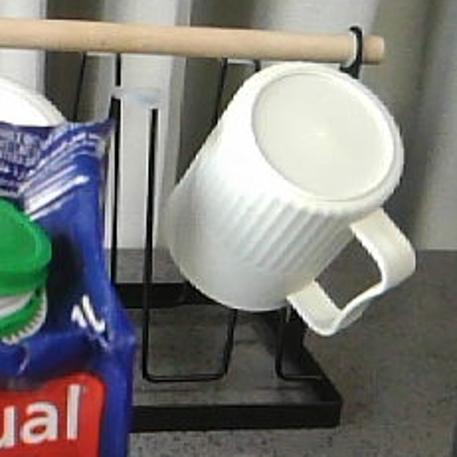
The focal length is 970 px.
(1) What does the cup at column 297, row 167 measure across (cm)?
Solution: About 10.0 centimetres
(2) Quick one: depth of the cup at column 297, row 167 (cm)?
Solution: About 39.2 centimetres
